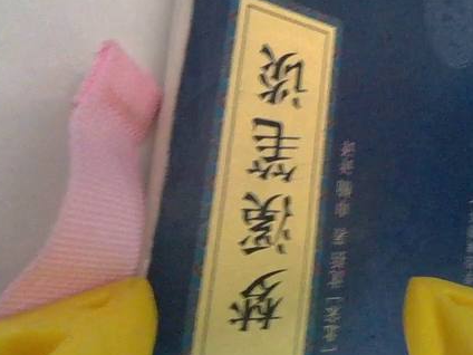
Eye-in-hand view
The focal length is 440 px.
- Which vertical edge of the frame is the closest one to the blue book, right or left?
= right
- Was the camera aimed too far left to have the pink fabric near (93, 249) centred?
= no
- The blue book sits toward which compass direction, east or west, if this photo was taken with the camera level and looking north?
= east
